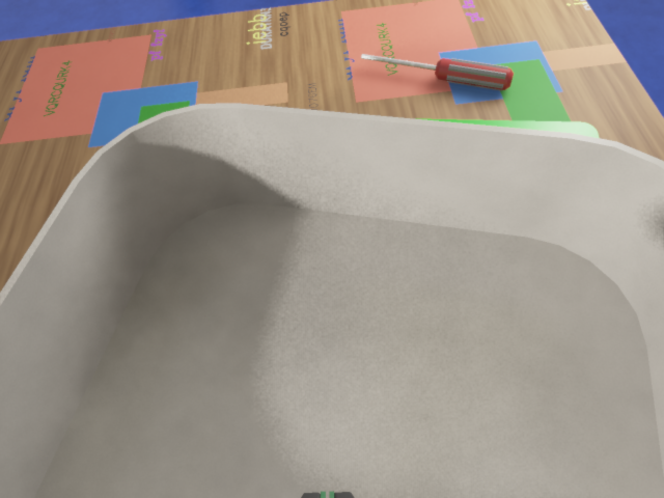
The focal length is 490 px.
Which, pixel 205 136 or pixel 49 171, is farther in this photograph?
pixel 49 171

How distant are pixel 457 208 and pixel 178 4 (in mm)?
1709

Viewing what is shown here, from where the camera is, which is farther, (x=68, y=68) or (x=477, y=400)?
(x=68, y=68)

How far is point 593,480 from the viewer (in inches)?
8.59

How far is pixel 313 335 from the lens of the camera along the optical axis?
10.48 inches

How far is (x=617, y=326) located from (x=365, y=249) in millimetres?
140

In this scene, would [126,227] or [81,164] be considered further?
[81,164]

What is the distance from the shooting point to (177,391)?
0.837ft

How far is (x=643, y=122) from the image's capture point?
1.103 feet

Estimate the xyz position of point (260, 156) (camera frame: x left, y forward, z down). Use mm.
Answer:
(41, 280, -53)

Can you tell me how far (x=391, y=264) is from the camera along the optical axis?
28.7 centimetres

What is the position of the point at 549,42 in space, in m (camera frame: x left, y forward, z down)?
(-0.173, 0.391, -0.165)

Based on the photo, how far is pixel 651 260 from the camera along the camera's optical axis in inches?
9.39

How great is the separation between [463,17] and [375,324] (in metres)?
0.30

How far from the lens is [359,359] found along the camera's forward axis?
0.26 m

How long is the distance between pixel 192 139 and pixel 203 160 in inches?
0.67

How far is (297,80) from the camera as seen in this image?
0.39m

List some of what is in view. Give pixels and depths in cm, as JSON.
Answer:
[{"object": "screwdriver", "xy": [461, 72], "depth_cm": 36.0}, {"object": "bin", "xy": [339, 314], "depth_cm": 27.2}]
